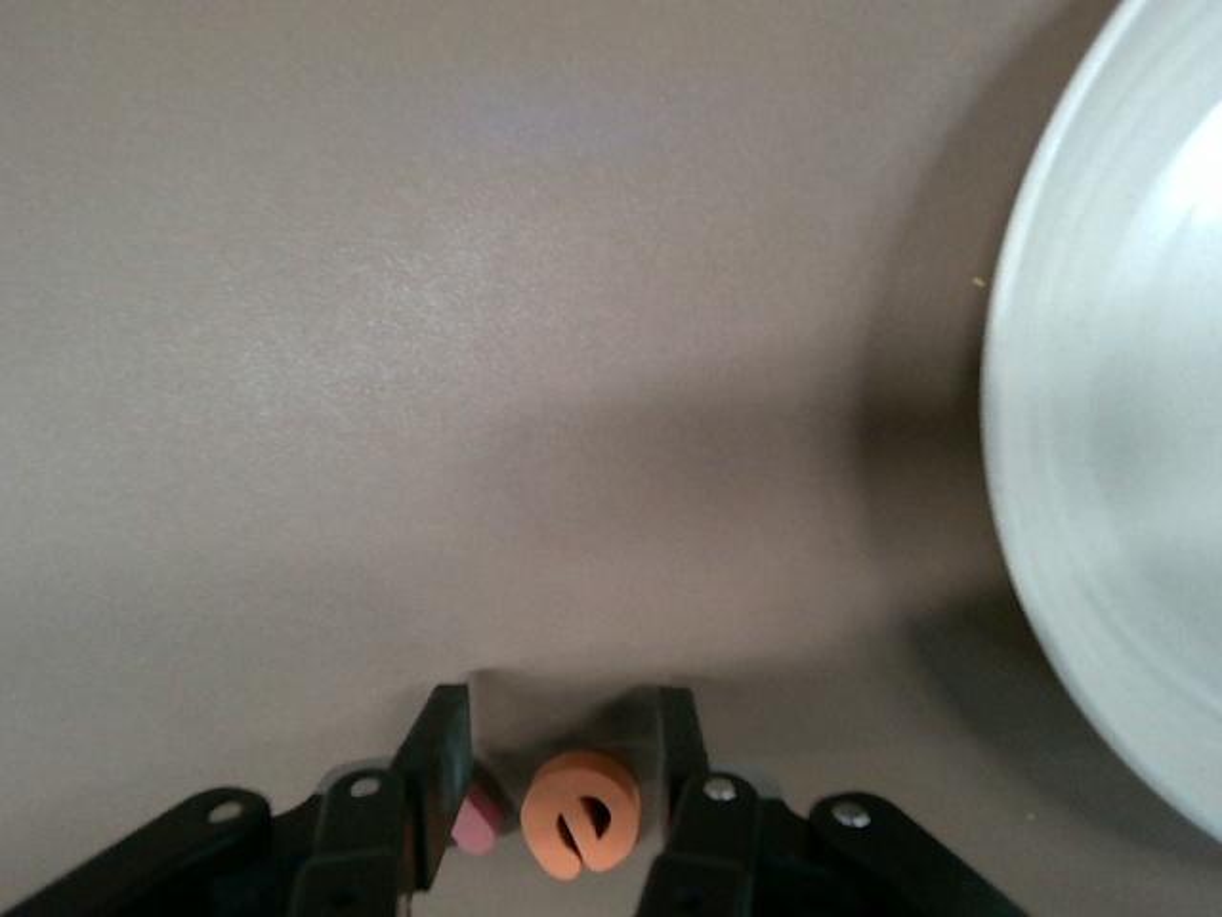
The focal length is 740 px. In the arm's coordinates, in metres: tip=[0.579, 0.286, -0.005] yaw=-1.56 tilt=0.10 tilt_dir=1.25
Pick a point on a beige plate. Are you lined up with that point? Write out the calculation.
Beige plate: at (1117, 497)
Going straight down, the gripper lands at: (567, 730)
Offset right in the picture ≈ 0.111 m
Offset up in the picture ≈ 0.053 m
Picture right, in the arm's axes = (cos(yaw), sin(yaw)) = (cos(-1.56), sin(-1.56)) = (0.011, -1.000)
Picture up, in the arm's axes = (-sin(yaw), cos(yaw)) = (1.000, 0.011)
Move = offset right × picture right + offset up × picture up = 0.111 × (0.011, -1.000) + 0.053 × (1.000, 0.011) = (0.054, -0.110) m
New position = tip + move = (0.579, 0.286) + (0.054, -0.110) = (0.633, 0.176) m
Distance to move = √(0.054² + (-0.110)²) = 0.123 m
Lined up (within 0.02 m)? 0.123 ≥ 0.02, so no
